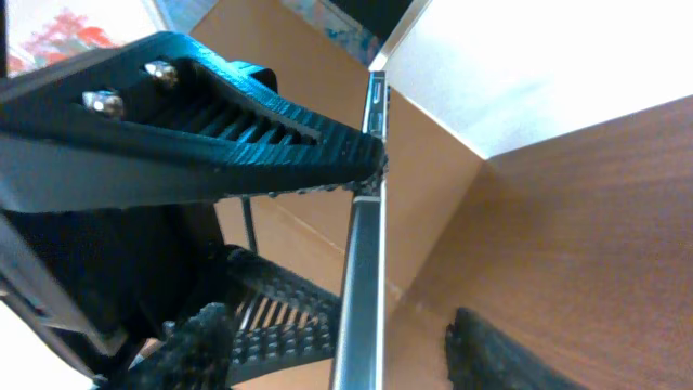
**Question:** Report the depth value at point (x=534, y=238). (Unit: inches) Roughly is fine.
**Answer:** 23in.

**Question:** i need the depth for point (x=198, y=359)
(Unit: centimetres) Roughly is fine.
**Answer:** Close to 7cm.

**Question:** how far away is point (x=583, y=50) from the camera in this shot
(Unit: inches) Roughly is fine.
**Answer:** Depth: 20in.

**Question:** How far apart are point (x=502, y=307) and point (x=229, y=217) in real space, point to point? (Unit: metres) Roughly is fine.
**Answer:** approx 0.56m

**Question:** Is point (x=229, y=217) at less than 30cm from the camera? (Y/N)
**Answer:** N

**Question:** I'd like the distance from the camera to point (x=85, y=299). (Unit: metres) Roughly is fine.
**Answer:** Roughly 0.10m from the viewpoint.

